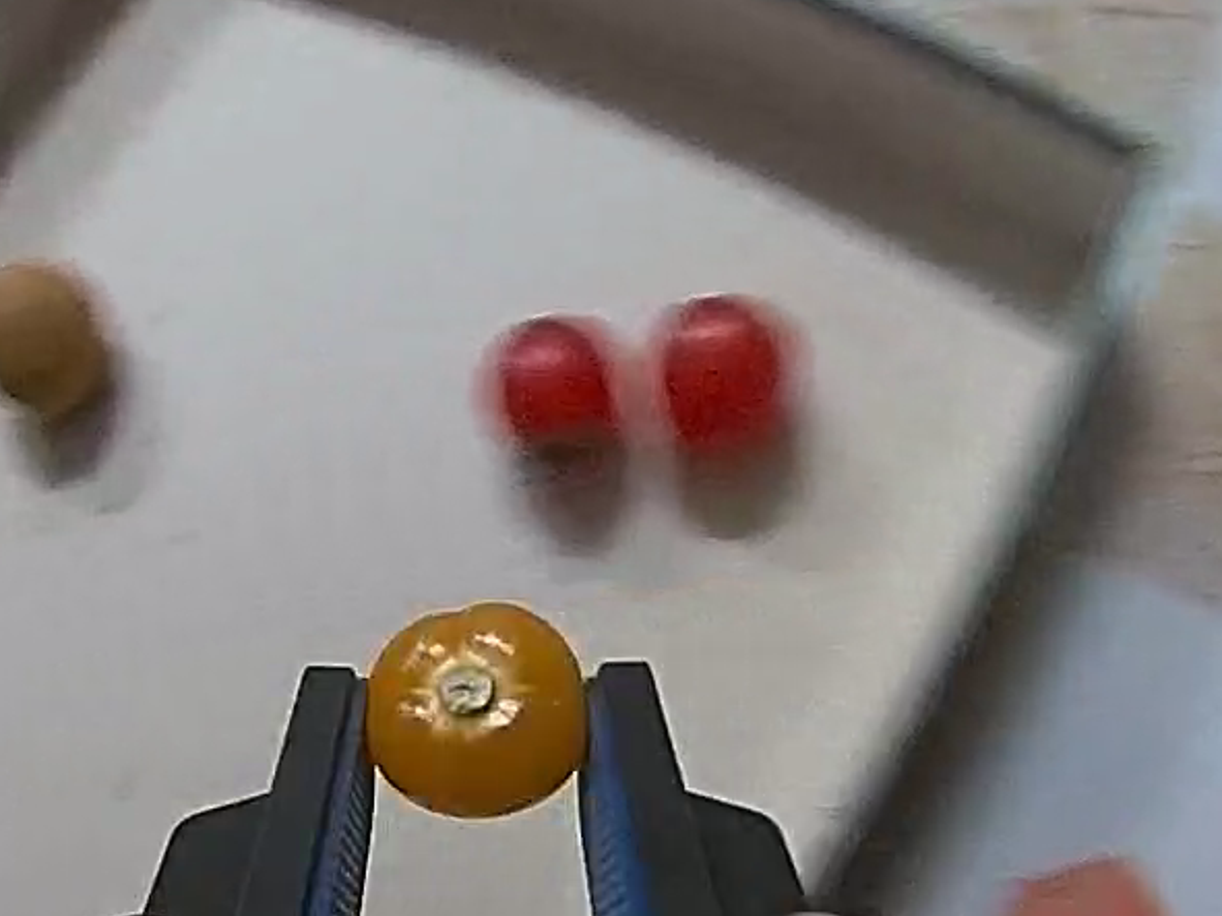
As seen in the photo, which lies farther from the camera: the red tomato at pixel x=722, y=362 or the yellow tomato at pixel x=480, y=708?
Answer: the red tomato
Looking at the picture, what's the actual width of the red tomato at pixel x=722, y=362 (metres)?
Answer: 0.018m
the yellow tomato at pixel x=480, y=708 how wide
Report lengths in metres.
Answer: 0.019m
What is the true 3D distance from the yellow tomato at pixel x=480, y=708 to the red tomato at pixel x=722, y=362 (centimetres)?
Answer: 8.3cm
